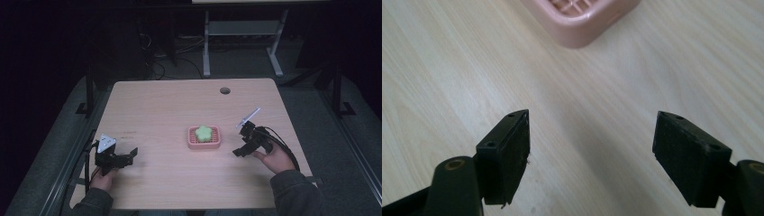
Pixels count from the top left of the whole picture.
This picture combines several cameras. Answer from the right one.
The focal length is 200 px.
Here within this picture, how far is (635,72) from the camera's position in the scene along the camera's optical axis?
0.157 m

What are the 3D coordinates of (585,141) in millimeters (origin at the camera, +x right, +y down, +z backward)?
(10, 26, -153)

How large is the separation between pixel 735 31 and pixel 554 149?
0.563 feet

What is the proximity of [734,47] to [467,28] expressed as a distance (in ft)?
0.730

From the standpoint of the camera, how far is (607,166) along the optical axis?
14.9 centimetres

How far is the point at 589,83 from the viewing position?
0.519 ft

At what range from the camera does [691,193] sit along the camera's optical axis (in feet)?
0.233

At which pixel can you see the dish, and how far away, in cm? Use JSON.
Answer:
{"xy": [580, 22], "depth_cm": 13.0}

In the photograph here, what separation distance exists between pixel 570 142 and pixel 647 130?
0.060 meters

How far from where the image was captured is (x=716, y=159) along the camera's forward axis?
63mm

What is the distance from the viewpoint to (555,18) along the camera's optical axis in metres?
0.131

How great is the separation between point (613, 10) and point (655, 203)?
0.146 m

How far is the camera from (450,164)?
0.208 feet

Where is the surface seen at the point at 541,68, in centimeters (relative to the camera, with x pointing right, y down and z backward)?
(-2.5, -3.3, -16.2)

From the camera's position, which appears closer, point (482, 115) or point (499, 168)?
point (499, 168)

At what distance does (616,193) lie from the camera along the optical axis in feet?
0.482

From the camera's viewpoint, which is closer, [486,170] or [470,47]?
[486,170]

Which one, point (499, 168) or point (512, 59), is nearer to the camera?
point (499, 168)
